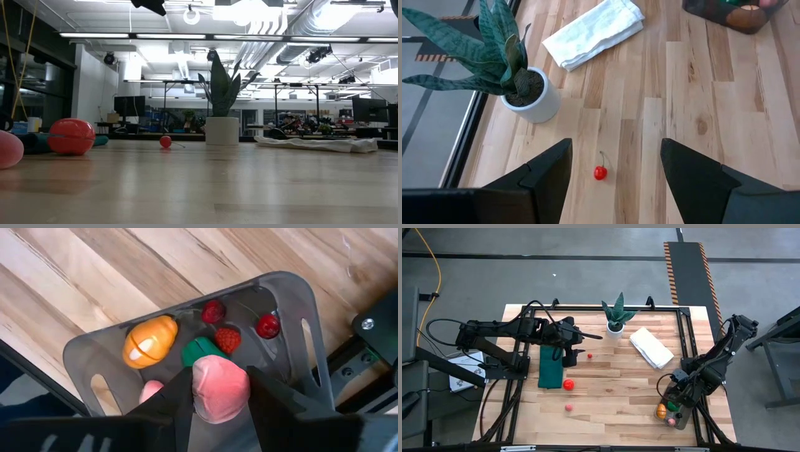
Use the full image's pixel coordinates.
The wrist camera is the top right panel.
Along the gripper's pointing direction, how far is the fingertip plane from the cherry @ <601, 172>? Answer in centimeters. Roughly 20.4 cm ahead of the tips.
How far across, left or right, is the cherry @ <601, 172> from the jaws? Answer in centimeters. Approximately 1.4 cm to the left.
